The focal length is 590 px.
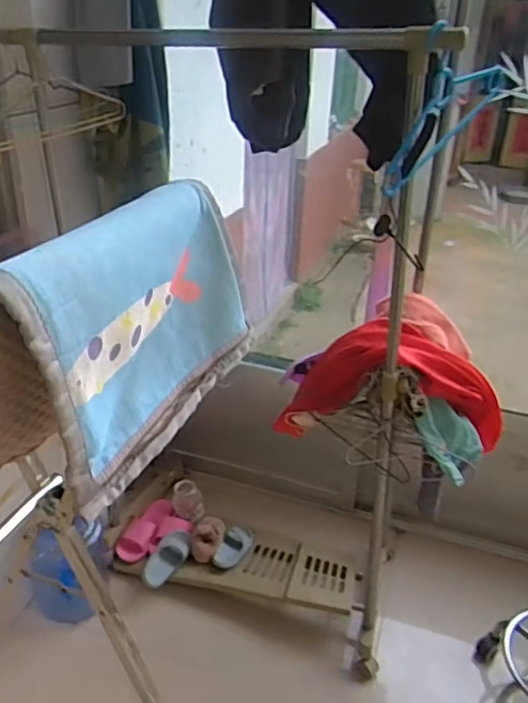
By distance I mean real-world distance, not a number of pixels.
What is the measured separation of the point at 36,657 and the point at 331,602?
2.738 ft

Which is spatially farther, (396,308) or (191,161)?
(191,161)

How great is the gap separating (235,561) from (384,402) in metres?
0.892

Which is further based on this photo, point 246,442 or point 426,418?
point 246,442

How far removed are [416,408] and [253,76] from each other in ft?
2.610

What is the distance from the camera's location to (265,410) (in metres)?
2.192

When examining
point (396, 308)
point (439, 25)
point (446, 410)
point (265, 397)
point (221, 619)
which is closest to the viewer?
point (439, 25)

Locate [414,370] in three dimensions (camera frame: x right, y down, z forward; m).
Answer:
(0.318, 0.040, 1.256)

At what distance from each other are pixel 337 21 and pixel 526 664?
1.674 meters

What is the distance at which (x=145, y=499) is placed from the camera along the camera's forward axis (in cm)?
217.7

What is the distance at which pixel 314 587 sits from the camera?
1813mm

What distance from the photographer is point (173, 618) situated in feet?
6.449

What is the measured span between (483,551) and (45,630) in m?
1.508

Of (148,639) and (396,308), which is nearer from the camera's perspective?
(396,308)

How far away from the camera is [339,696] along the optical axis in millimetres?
2059

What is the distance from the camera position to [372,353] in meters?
1.288

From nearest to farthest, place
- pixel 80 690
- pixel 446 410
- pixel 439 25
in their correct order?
pixel 439 25
pixel 446 410
pixel 80 690

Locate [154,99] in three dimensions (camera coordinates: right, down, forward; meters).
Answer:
(-0.276, -0.634, 1.492)

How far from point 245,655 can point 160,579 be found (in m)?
0.468

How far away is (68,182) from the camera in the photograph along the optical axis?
159.8 centimetres

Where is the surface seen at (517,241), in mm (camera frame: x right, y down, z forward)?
(705, -304, 1642)

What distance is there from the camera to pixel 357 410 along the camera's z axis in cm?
133.8

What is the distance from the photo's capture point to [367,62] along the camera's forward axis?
3.819 ft
